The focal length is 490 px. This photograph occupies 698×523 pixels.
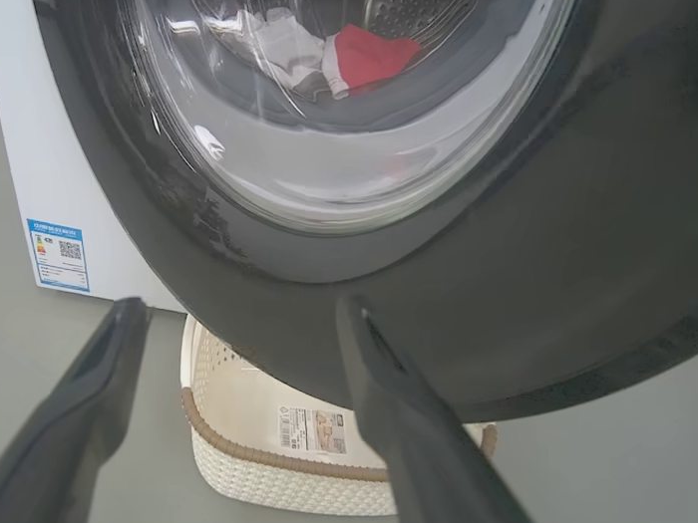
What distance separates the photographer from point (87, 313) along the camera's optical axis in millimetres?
619

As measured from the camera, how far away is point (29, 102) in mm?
430

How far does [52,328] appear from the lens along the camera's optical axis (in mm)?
582

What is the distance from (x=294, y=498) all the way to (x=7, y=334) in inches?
16.20

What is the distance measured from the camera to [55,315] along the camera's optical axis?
59.7 centimetres

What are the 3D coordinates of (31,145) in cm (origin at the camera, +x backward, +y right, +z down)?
(-46.4, -33.4, -12.5)

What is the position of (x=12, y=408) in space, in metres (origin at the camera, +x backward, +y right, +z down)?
(-0.489, -0.380, 0.171)

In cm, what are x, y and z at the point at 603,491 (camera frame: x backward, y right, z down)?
(-71.0, 32.9, 30.3)

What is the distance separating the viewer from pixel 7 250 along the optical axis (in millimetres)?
637

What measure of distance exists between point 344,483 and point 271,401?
209mm

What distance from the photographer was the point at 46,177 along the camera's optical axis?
493 millimetres

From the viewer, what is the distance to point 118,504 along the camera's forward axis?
46.8 cm

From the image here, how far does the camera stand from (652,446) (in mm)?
802

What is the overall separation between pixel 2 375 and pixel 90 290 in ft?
0.51

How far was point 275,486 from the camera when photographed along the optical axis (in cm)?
46.0
